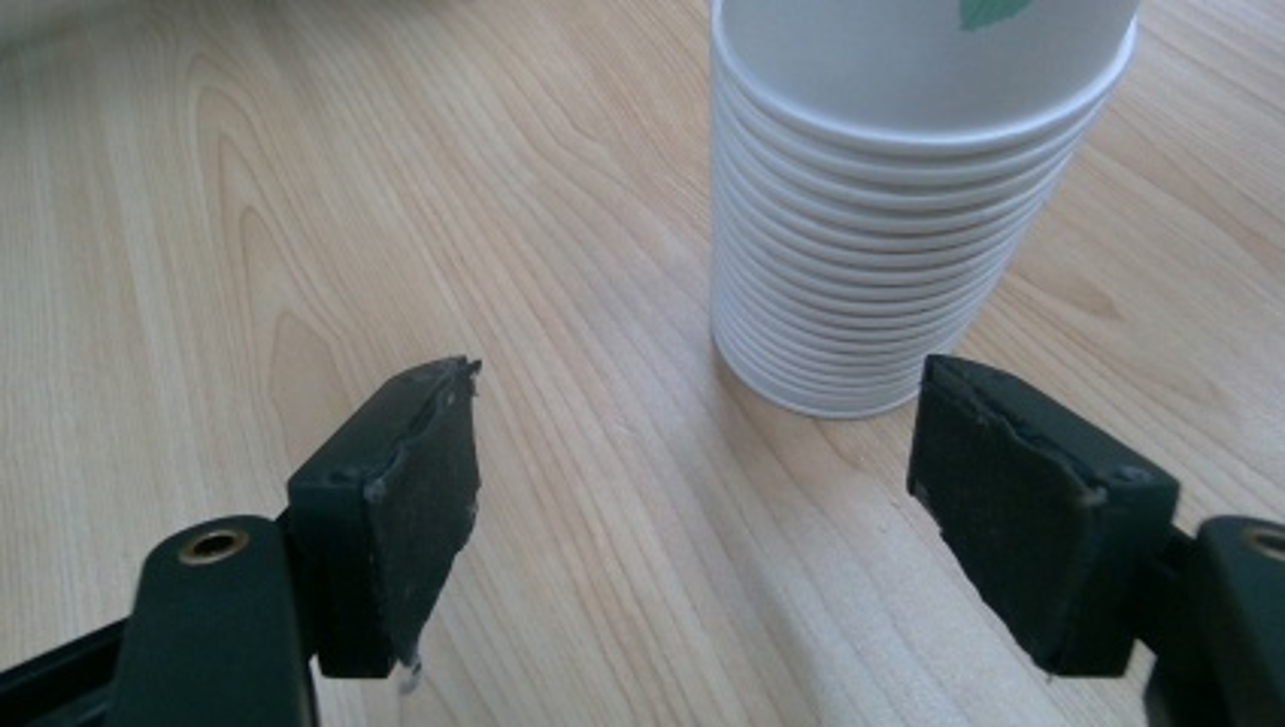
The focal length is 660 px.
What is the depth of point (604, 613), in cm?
16.9
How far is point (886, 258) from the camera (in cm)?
12.6
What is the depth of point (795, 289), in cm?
14.4
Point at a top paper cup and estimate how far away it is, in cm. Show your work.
Location: (904, 77)
Edge pixels: (737, 77), (1116, 77)
Apparent span = 1116 - 737 = 379 px
True span: about 6.0 cm
Distance from the camera = focal length * true span / apparent span = 660 * 6.0 / 379 = 10.4 cm
